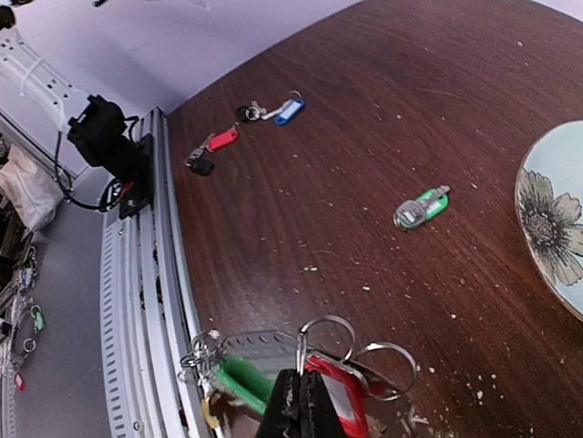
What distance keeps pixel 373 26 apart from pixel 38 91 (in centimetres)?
53.4

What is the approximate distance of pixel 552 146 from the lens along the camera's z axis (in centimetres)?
20.5

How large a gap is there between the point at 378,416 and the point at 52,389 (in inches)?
17.77

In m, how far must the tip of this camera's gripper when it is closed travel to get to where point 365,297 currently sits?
0.150

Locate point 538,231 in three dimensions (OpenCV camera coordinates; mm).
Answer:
(184, 11, 184)

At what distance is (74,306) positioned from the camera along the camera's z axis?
1.234 ft

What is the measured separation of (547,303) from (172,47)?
0.706 meters

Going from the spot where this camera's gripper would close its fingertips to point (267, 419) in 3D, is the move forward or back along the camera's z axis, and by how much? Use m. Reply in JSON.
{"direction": "back", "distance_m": 0.028}

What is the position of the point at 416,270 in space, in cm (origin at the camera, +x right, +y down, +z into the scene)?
(9.4, 4.2, 22.6)

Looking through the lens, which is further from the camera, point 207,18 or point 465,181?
point 207,18

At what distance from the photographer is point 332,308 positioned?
0.238m

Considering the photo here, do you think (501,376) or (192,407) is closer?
(501,376)

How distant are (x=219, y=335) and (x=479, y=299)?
221mm

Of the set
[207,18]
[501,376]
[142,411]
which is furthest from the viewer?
[207,18]

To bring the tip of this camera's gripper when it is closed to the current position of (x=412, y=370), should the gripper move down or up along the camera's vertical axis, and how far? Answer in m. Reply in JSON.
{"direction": "down", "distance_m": 0.053}

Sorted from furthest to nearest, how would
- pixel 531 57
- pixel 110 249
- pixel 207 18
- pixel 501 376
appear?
1. pixel 207 18
2. pixel 110 249
3. pixel 531 57
4. pixel 501 376

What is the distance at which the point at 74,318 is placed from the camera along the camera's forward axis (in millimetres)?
363

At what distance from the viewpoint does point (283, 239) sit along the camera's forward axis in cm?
29.2

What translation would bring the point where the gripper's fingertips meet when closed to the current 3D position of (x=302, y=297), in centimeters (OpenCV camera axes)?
(0.5, 1.3, 16.2)

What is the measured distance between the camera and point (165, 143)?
504 mm

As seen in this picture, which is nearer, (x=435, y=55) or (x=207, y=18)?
(x=435, y=55)

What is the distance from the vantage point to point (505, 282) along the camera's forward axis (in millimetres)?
191

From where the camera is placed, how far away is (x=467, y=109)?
0.935 feet

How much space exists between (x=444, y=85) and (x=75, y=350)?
23.39 inches

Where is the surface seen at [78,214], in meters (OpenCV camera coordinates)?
(-0.434, -0.004, 0.516)

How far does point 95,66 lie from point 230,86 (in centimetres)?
31.0

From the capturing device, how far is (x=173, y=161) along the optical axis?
0.456 m
